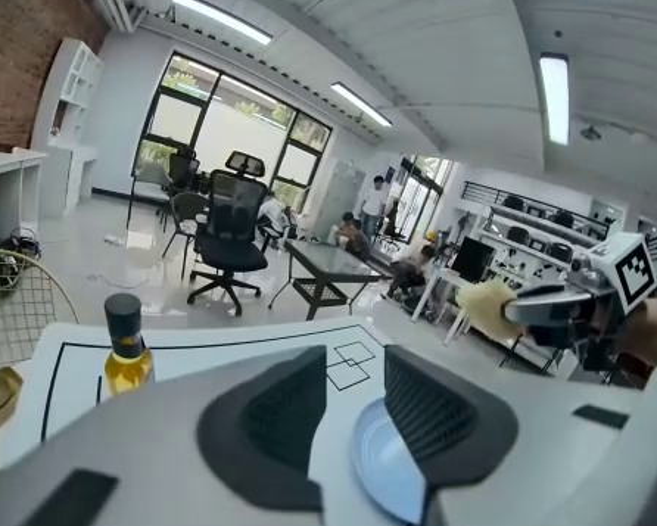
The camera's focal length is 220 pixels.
Is the sponge at [485, 302] less than 10 cm away from where the picture was taken?

No.

Taking 30 cm as the threshold, is pixel [310, 329] beyond it from the camera?

Yes.

What distance separates pixel [475, 367] from the sponge at [485, 302]?

262.3 cm.

Which is farther from the spot the photo was taken from, pixel [274, 345] or pixel [458, 252]?

Pixel [458, 252].

how much further is pixel [170, 90] than pixel [373, 433] from the cam

234.9 cm.

what is distance of pixel [332, 433] to the camera

33.2 cm.

Please estimate how far pixel [274, 345] lies from pixel [170, 90].

451.8 cm.

Estimate, in the real 3D scene, the distance from pixel [373, 433] to pixel [332, 433].

7.3 cm.

